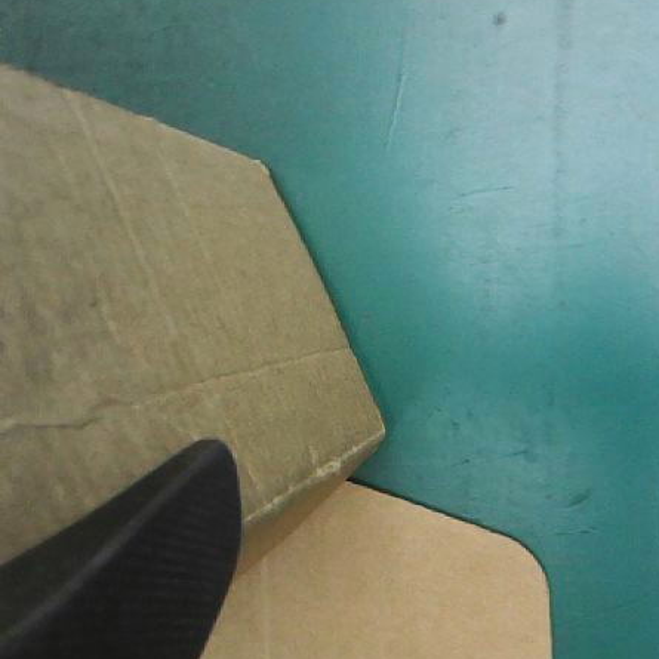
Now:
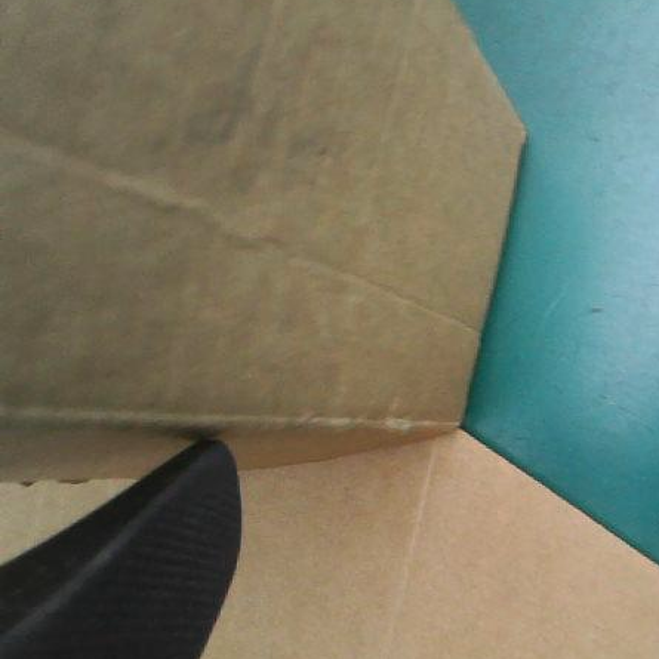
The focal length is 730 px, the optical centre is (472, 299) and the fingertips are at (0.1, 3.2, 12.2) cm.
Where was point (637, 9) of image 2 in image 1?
[330, 24]
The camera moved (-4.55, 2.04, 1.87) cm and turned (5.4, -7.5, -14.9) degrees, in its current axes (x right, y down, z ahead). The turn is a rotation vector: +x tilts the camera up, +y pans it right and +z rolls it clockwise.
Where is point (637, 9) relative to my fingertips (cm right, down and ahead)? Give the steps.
Same point in image 1: (330, 24)
Lens distortion: small
With the camera's turn undone = (330, 24) rotated by (-5.4, 7.5, 14.9) degrees = (492, 88)
Parallax in x = 492 - 637 = -145 px
Pixels from centre = 492 - 472 = 20 px
Depth = (focal length * move right - pixels from centre * move ahead) / parallax = (730 * (-4.55) - 20 * 1.87) / (-145) = (-3321.5 - 37.4) / (-145) = -3358.9 / (-145) = 23.2 cm
Right of the camera = (x - centre x) * depth / focal length = (637 - 472) * 23.2 / 730 = 5.2 cm
Down from the camera = (y - centre y) * depth / focal length = (9 - 299) * 23.2 / 730 = -9.2 cm
From the fingertips = (right, down, depth) - fingertips = (5.2, -9.2, 23.2) - (0.1, 3.2, 12.2) = (5.1, -12.4, 11.0) cm
Would closing now pinch that exact spot? no
